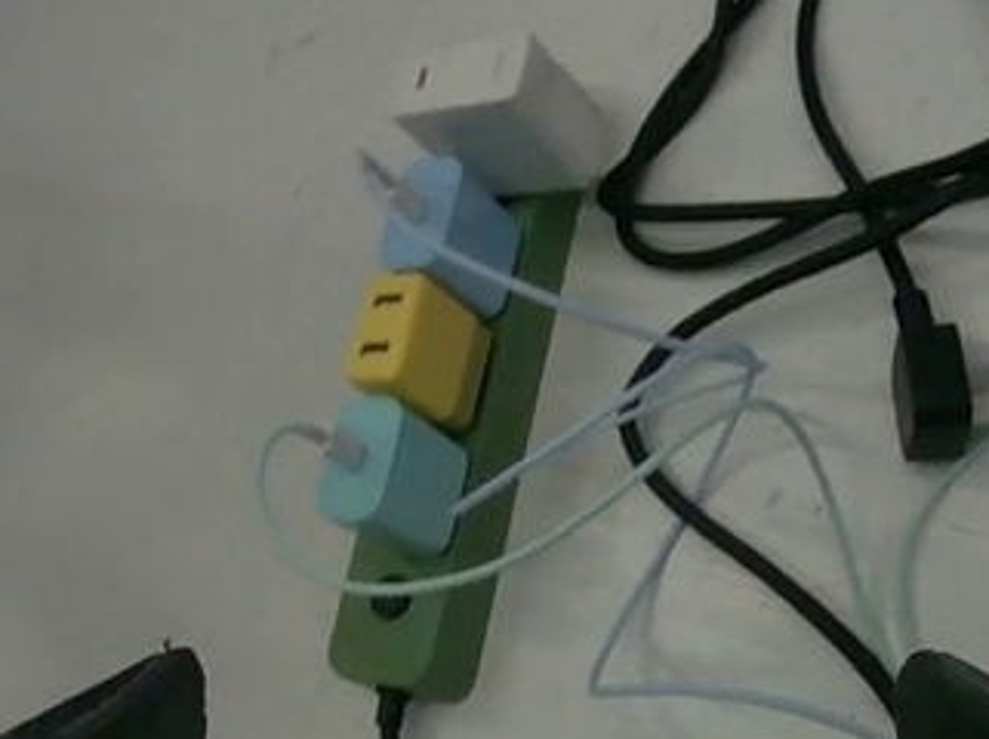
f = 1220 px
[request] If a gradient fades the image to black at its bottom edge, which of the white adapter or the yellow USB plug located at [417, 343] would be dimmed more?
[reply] The yellow USB plug
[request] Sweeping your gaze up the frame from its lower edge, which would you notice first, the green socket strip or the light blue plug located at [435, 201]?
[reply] The green socket strip
